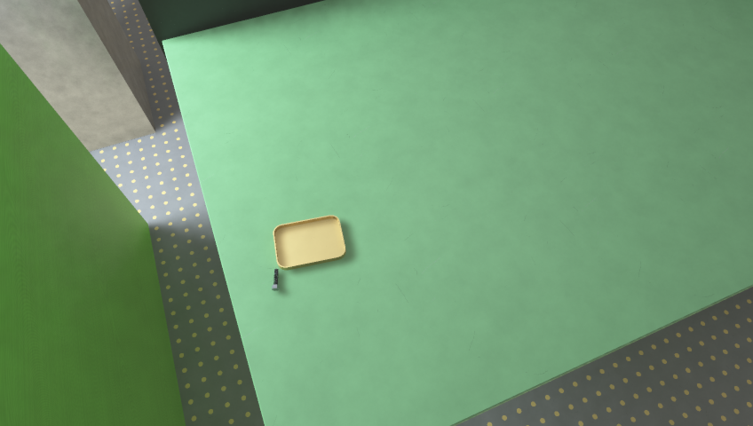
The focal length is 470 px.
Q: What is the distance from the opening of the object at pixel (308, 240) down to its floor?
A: 1.0 cm.
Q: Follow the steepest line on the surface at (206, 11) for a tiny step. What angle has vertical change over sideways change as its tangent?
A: 90°.
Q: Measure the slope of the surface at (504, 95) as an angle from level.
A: 0°.
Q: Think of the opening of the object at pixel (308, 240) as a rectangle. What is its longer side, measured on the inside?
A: 12.8 cm.
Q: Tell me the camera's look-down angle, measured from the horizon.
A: 58°.
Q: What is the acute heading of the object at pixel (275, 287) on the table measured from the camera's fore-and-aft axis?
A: 4°.
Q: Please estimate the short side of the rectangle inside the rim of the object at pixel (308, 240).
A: 9.1 cm.
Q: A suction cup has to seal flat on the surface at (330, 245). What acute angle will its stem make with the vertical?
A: 0°.
